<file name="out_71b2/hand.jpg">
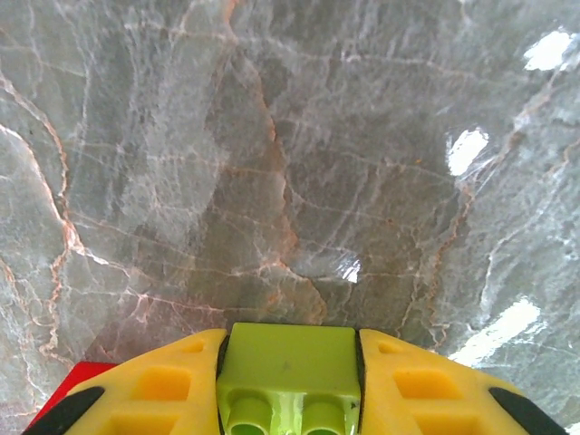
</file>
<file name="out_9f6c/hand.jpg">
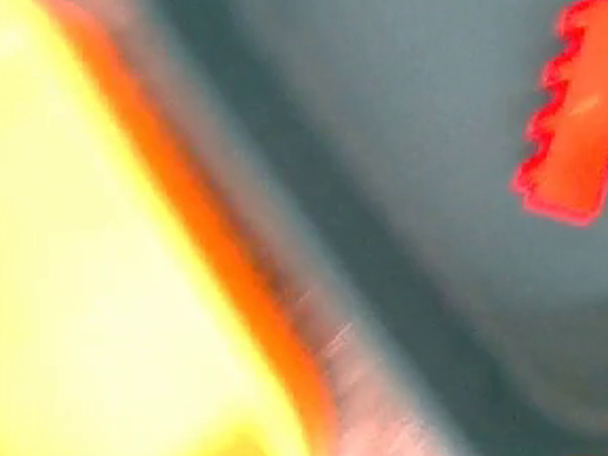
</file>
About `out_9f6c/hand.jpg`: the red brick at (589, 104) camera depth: 0.232 meters
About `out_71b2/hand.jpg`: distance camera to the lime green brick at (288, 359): 0.082 meters
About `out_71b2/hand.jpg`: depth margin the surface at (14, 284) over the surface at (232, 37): 0.037 meters
